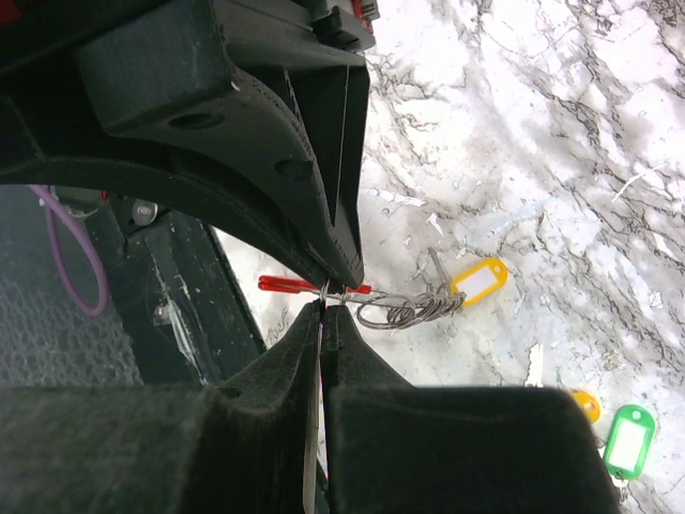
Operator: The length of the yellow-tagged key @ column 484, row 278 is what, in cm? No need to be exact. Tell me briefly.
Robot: 3 cm end to end.
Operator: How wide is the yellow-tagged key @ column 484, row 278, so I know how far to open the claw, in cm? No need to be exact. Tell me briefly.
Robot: Around 2 cm across.
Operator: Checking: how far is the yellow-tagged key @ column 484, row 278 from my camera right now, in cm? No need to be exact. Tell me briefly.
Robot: Approximately 31 cm.
